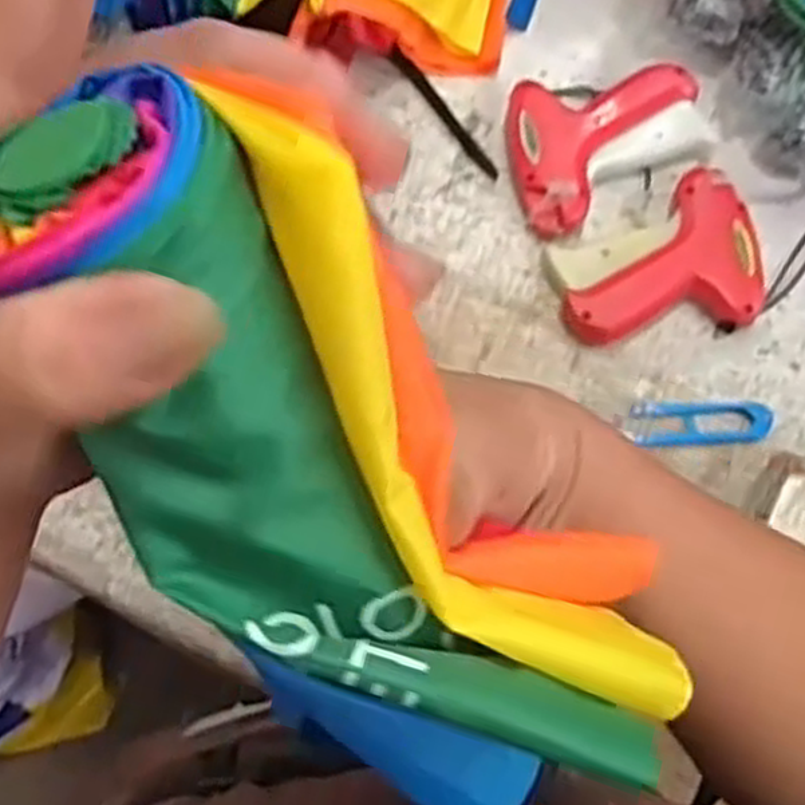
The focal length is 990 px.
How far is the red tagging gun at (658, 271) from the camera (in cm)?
58.3
